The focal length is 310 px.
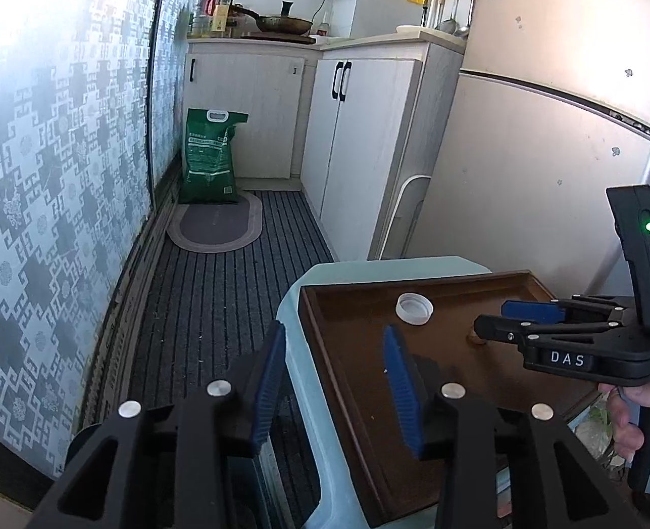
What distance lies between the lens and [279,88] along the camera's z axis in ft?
3.950

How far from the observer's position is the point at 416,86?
0.513m

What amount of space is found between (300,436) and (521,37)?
0.811m

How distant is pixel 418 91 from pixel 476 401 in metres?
0.601

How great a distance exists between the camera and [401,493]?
0.420 ft

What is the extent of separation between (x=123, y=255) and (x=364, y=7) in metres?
1.384

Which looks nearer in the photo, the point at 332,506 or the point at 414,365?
the point at 414,365

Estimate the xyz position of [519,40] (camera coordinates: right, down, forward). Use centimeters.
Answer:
(29.3, -33.6, 30.6)

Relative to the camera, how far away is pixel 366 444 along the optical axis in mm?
140

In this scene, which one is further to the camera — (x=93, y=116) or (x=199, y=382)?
(x=199, y=382)

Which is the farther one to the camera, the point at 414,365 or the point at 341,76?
the point at 341,76

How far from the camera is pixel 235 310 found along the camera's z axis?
822mm

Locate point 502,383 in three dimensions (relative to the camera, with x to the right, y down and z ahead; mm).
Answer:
(135, 93, 197)

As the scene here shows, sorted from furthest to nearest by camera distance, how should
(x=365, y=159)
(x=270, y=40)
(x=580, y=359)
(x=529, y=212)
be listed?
(x=270, y=40), (x=365, y=159), (x=529, y=212), (x=580, y=359)

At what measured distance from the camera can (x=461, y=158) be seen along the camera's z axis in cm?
49.3

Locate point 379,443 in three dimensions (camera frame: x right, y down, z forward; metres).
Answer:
(0.030, 0.102, 0.154)

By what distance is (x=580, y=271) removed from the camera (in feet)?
0.933

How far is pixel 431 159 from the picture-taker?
598mm

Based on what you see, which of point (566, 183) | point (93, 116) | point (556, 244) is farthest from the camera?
point (93, 116)

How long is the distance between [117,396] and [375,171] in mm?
755

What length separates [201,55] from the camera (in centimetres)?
102.6

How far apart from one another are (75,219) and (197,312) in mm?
443

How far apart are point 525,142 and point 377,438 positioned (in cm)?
41.5
